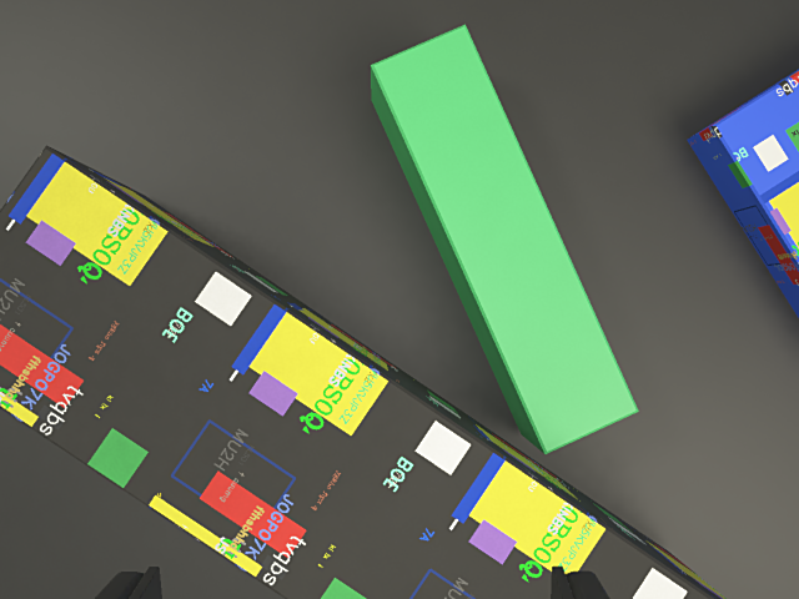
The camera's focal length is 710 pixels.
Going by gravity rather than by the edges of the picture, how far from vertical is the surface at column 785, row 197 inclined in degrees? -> Roughly 90 degrees
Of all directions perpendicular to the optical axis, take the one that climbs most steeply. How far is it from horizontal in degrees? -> Roughly 2 degrees
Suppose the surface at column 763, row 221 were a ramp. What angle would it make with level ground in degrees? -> Roughly 89 degrees
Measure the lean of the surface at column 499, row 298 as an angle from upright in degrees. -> Roughly 90 degrees
